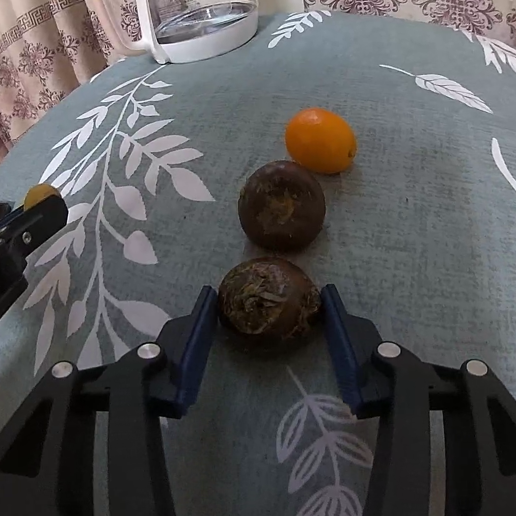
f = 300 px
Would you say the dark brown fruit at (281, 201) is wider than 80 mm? nope
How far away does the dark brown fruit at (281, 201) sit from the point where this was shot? 136 mm
